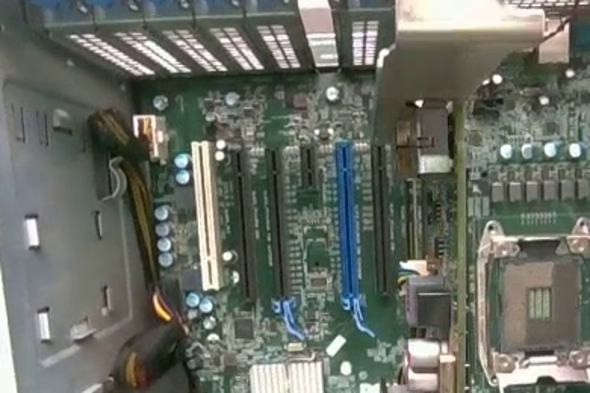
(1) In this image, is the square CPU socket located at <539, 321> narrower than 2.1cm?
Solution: No
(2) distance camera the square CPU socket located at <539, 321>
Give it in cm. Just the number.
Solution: 36.9
